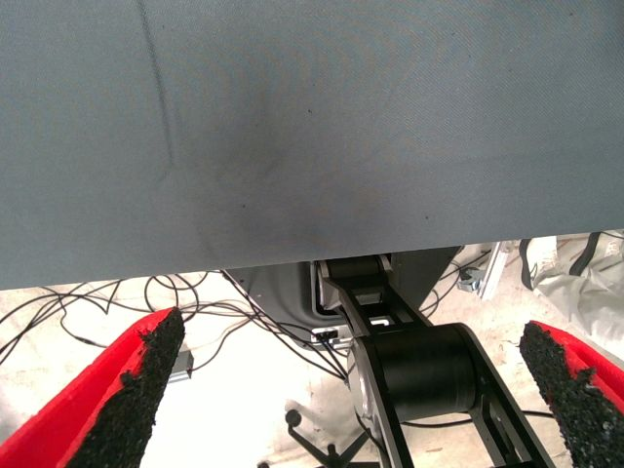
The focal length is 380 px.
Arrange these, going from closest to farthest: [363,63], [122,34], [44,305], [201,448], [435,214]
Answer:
[122,34]
[363,63]
[435,214]
[44,305]
[201,448]

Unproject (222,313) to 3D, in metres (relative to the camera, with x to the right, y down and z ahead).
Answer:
(-0.335, 0.265, 1.328)

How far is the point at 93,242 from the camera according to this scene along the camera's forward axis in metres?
0.201

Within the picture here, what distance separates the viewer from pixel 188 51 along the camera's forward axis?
16.7 cm

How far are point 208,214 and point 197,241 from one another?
1.8cm

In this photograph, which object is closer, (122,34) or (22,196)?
(122,34)

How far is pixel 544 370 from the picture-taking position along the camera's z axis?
89mm

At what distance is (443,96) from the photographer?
0.646 feet

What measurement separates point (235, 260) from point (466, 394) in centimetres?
41.8

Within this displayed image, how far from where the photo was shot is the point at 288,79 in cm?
18.0

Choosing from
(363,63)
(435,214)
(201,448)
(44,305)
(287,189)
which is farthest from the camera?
(201,448)

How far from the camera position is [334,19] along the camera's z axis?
6.74 inches

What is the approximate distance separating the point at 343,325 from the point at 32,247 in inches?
33.09

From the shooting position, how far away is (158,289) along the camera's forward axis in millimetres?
1240

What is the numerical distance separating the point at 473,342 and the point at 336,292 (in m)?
0.350

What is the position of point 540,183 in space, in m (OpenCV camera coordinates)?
(0.137, -0.033, 0.232)

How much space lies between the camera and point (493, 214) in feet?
0.778

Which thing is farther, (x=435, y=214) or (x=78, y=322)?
(x=78, y=322)

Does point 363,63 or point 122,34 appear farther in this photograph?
point 363,63

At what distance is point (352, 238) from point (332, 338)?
82.8 centimetres

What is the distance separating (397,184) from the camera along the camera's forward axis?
0.216m

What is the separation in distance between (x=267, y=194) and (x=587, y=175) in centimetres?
19.9

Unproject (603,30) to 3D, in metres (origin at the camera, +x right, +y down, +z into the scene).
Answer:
(0.147, -0.107, 0.194)
